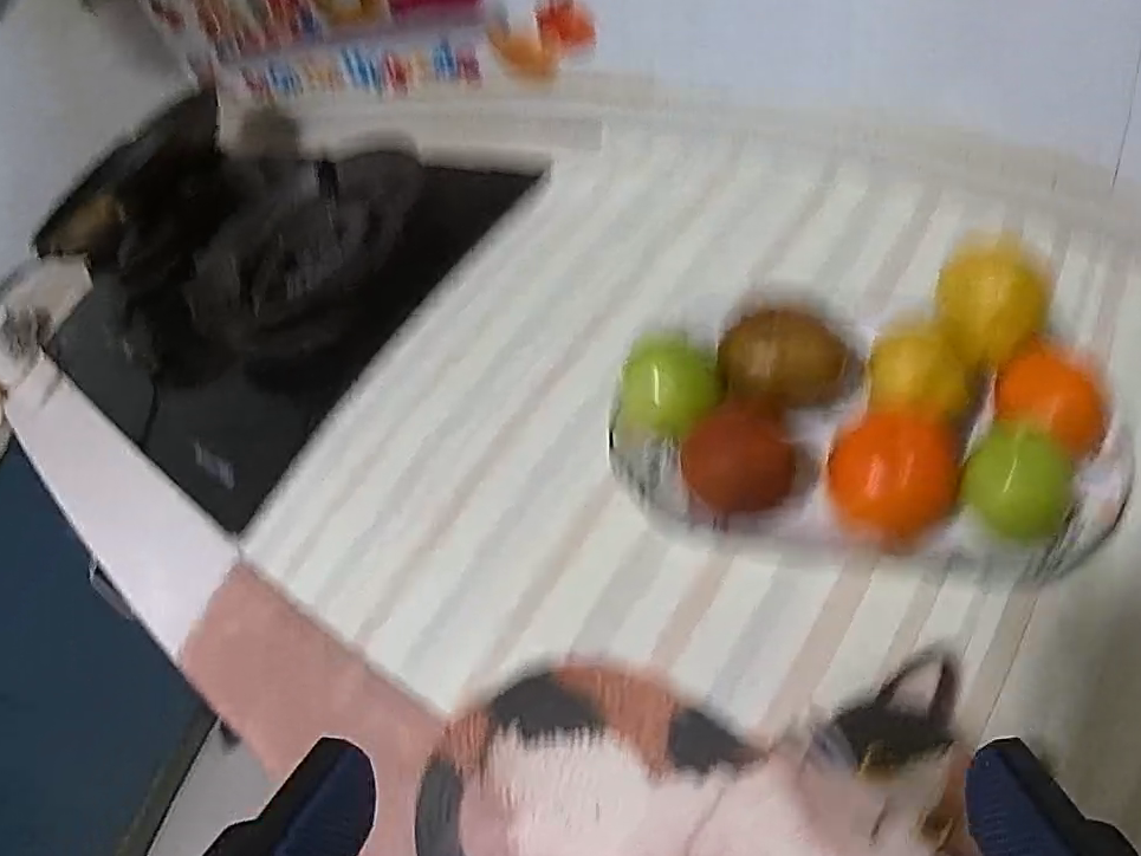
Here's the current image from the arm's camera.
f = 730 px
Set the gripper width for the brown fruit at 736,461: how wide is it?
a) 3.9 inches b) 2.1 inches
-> b
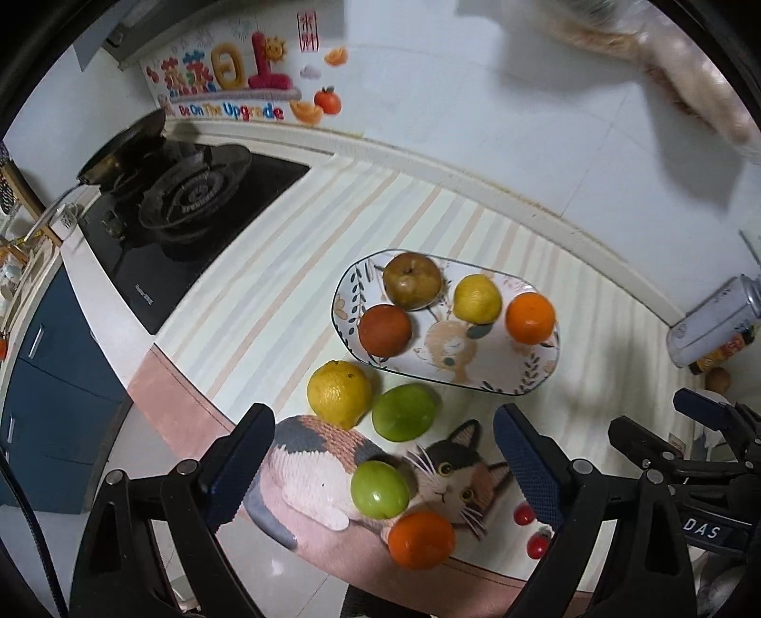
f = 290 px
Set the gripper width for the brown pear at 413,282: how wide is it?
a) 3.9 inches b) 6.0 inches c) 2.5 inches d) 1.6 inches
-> c
